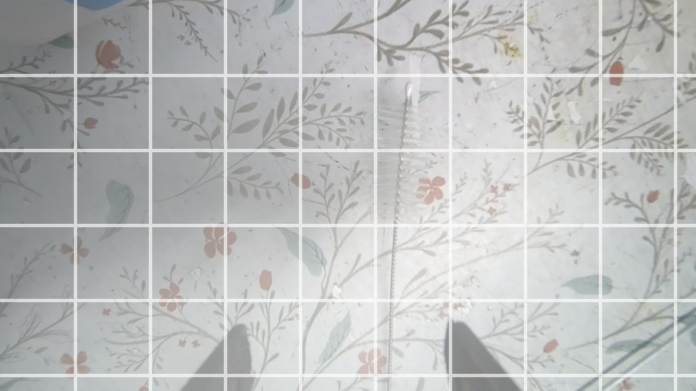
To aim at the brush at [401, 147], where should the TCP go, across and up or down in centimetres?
right 3 cm / up 2 cm

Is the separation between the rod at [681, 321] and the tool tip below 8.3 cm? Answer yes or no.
no

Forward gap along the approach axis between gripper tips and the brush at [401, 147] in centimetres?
roughly 8 cm

